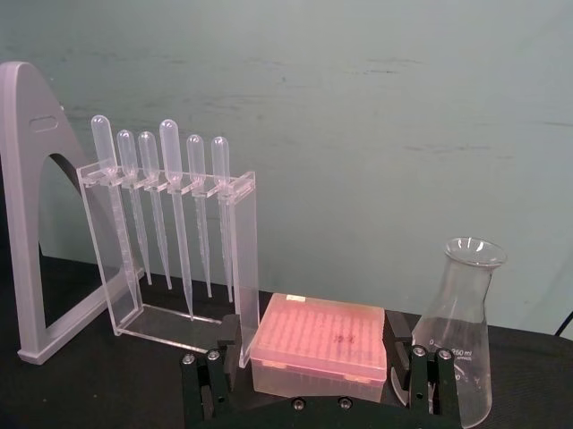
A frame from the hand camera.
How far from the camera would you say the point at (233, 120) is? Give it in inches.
roughly 26.8in
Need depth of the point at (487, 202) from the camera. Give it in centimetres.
roughly 63.7cm
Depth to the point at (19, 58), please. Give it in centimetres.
roughly 73.1cm
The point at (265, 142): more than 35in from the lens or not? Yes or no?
no
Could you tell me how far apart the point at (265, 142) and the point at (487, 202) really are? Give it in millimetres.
roughly 425mm
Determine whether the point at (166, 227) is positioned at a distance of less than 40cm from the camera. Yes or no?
no
